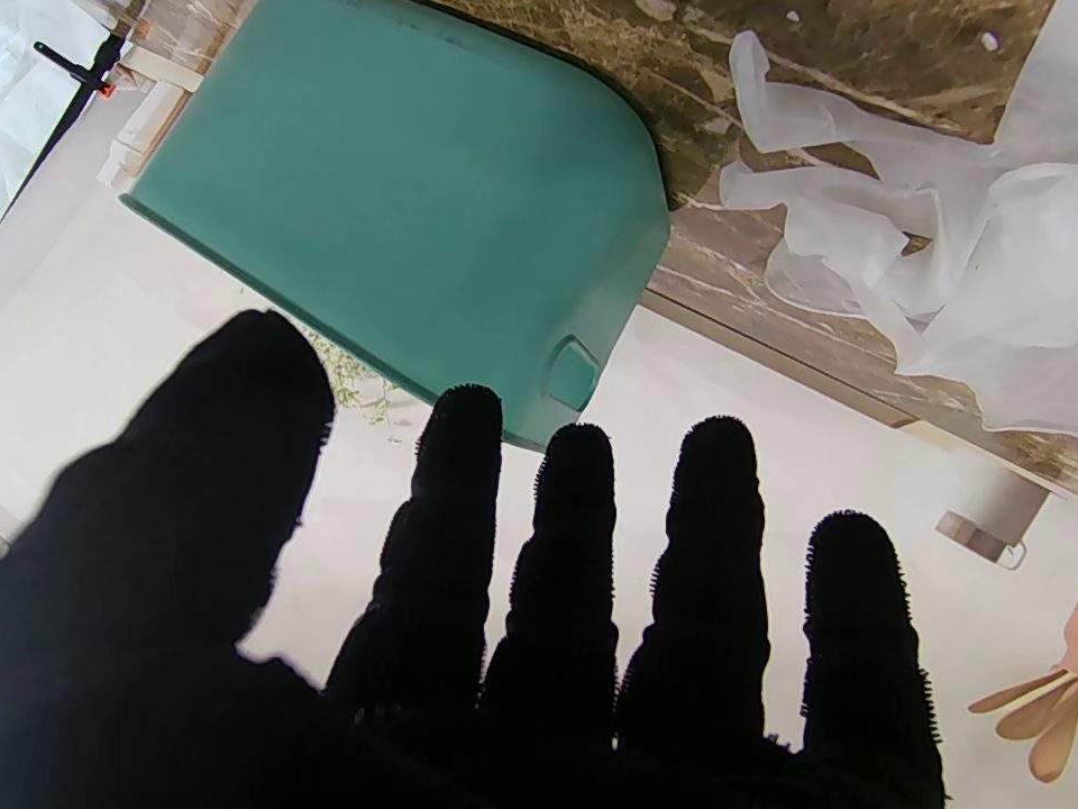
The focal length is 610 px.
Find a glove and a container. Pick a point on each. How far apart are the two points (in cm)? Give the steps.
Glove: pixel (1017, 247), depth ≈ 17.2 cm
Container: pixel (409, 203), depth ≈ 24.7 cm
Gap across the image ≈ 18.8 cm
Depth gap = 24.7 − 17.2 = 7.5 cm
Distance = √(gap across the image² + depth gap²) = √(18.8² + 7.5²) = 20.2 cm
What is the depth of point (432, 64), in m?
0.256
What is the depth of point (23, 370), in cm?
86.3
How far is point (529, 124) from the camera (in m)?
0.241
